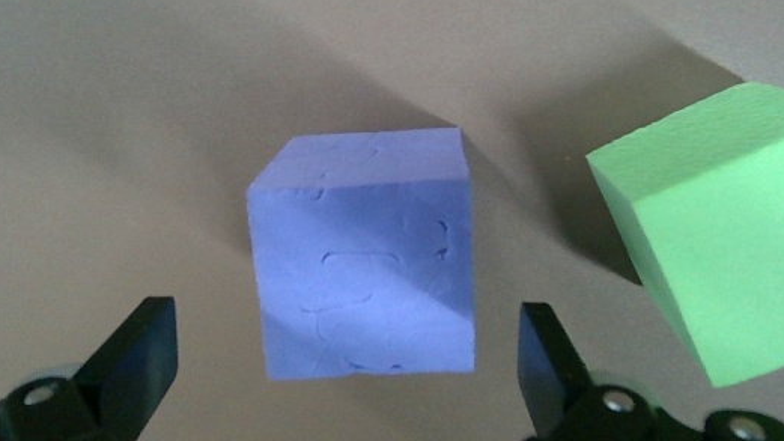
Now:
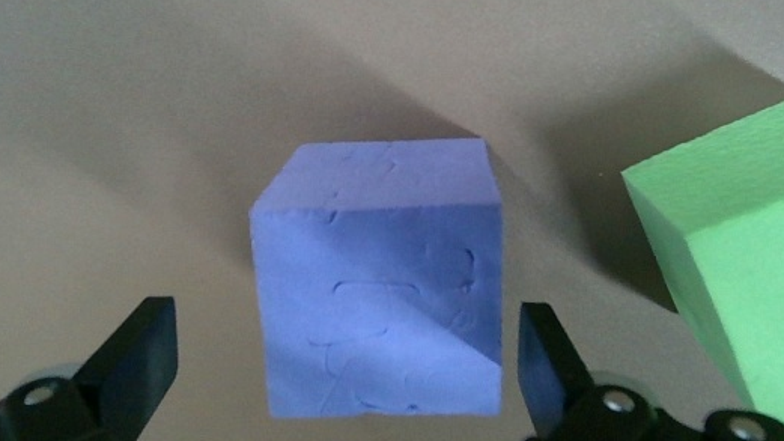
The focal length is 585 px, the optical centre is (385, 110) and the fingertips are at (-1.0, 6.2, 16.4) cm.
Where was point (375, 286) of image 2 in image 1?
[360, 256]
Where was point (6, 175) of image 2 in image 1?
[17, 171]
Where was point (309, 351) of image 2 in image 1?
[301, 317]
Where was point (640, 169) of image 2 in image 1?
[601, 152]
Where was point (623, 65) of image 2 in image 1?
[584, 57]
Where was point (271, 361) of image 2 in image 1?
[267, 328]
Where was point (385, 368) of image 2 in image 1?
[371, 331]
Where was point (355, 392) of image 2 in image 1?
[344, 354]
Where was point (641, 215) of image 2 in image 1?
[604, 194]
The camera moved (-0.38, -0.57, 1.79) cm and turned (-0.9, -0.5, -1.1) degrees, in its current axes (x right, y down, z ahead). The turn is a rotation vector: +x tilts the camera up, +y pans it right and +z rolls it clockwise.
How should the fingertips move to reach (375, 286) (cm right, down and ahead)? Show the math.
In image 1: (360, 256)
Lens distortion: small
With the camera's turn undone = (360, 256) rotated by (0.9, 0.5, 1.1) degrees = (362, 246)
Parallax in y = 246 - 286 = -40 px
Pixels from centre = 246 - 110 = 136 px
Depth = (focal length * move down - pixels from centre * move ahead) / parallax = (585 * (-0.57) - 136 * 1.79) / (-40) = (-333.45 - 243.44) / (-40) = -576.89 / (-40) = 14.4 cm
Right of the camera = (x - centre x) * depth / focal length = (375 - 385) * 14.4 / 585 = -0.2 cm
Down from the camera = (y - centre y) * depth / focal length = (286 - 110) * 14.4 / 585 = 4.3 cm
Offset = (right, down, depth) - fingertips = (-0.2, 4.3, 14.4) - (-1.0, 6.2, 16.4) = (0.8, -1.9, -2.0) cm
Between the fingers? no
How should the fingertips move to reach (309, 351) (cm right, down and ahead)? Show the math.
In image 1: (301, 317)
Lens distortion: small
With the camera's turn undone = (301, 317) rotated by (0.9, 0.5, 1.1) degrees = (303, 305)
Parallax in y = 305 - 351 = -46 px
Pixels from centre = 305 - 110 = 195 px
Depth = (focal length * move down - pixels from centre * move ahead) / parallax = (585 * (-0.57) - 195 * 1.79) / (-46) = (-333.45 - 349.05) / (-46) = -682.5 / (-46) = 14.8 cm
Right of the camera = (x - centre x) * depth / focal length = (309 - 385) * 14.8 / 585 = -1.9 cm
Down from the camera = (y - centre y) * depth / focal length = (351 - 110) * 14.8 / 585 = 6.1 cm
Offset = (right, down, depth) - fingertips = (-1.9, 6.1, 14.8) - (-1.0, 6.2, 16.4) = (-0.9, -0.1, -1.6) cm
Between the fingers? yes
